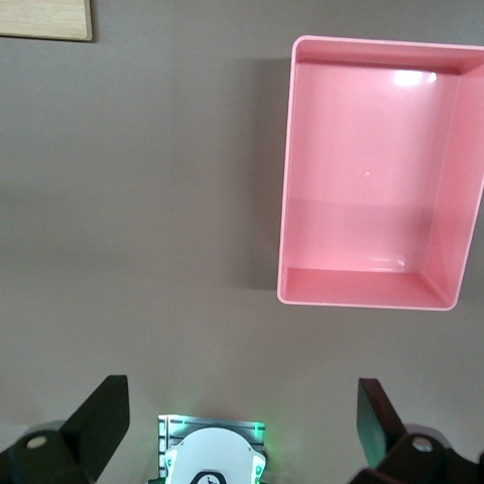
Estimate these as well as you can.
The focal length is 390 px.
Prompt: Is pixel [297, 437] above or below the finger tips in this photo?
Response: In the photo, pixel [297, 437] is below the finger tips.

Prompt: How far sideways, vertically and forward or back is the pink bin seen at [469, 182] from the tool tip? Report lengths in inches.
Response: Move 10 inches right, 4 inches up and 13 inches forward.

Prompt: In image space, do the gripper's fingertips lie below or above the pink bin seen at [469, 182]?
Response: In the image, the gripper's fingertips are below the pink bin seen at [469, 182].

